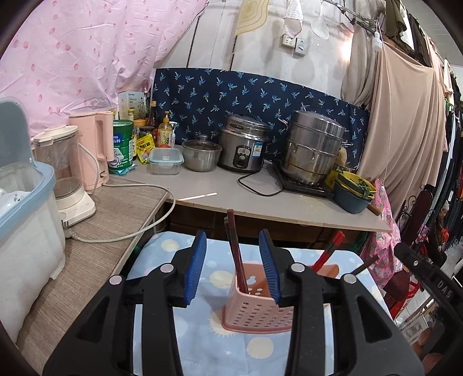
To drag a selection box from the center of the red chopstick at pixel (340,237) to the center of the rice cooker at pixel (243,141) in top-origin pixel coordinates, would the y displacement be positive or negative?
Negative

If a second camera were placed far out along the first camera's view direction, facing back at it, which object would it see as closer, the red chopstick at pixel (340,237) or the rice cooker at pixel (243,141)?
The rice cooker

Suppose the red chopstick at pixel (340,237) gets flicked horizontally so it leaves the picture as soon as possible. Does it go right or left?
Right

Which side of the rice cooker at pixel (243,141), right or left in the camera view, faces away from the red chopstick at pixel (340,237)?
Left

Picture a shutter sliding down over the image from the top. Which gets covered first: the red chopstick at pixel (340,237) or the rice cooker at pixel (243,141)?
The rice cooker

